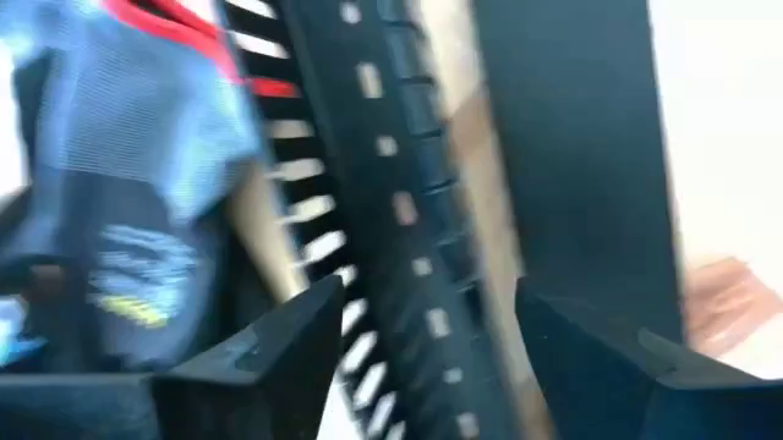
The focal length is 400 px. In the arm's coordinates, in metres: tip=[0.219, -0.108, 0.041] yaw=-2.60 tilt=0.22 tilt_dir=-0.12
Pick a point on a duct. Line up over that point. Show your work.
Duct: at (393, 220)
Where the gripper would land: (442, 248)
Error right in the picture ≈ -0.016 m
Error up in the picture ≈ 0.014 m
Picture right, in the arm's axes = (cos(yaw), sin(yaw)) = (cos(-2.60), sin(-2.60)) = (-0.857, -0.516)
Picture up, in the arm's axes = (-sin(yaw), cos(yaw)) = (0.516, -0.857)
Move = error right × picture right + error up × picture up = -0.016 × (-0.857, -0.516) + 0.014 × (0.516, -0.857) = (0.021, -0.004) m
Goal = tip + move = (0.219, -0.108) + (0.021, -0.004) = (0.240, -0.112) m
Length of the move = √(0.021² + (-0.004)²) = 0.021 m
Lined up before the move (within 0.02 m)? 0.021 ≥ 0.02, so no
